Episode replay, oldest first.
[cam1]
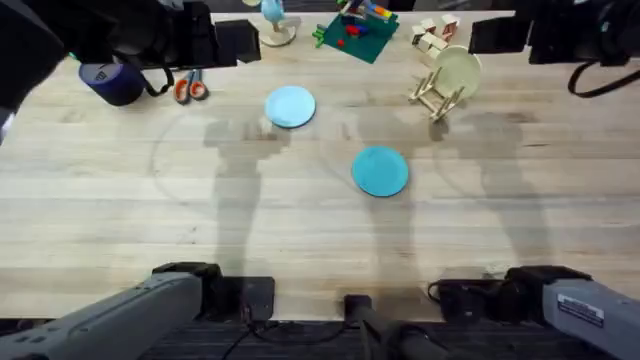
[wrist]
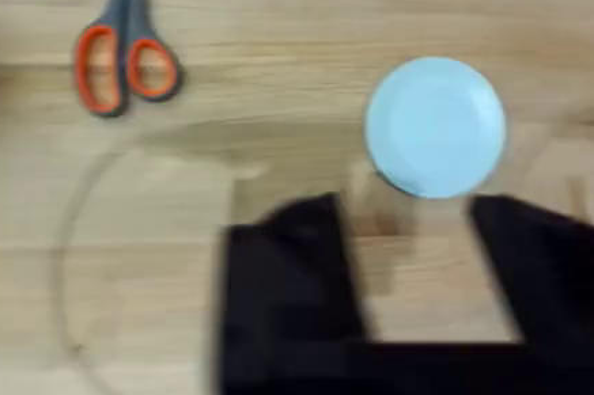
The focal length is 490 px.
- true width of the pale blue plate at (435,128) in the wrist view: 117 mm.
